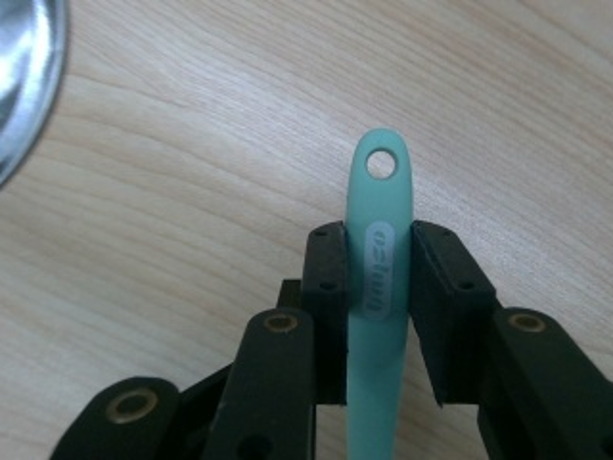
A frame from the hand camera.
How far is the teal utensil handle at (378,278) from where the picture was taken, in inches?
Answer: 4.0 in.
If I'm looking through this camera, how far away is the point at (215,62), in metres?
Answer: 0.144 m.
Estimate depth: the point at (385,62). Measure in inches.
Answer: 5.4 in.
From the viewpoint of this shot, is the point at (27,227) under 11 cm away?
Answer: No.
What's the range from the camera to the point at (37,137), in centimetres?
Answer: 15.1 cm.
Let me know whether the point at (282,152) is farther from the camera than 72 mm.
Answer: Yes.
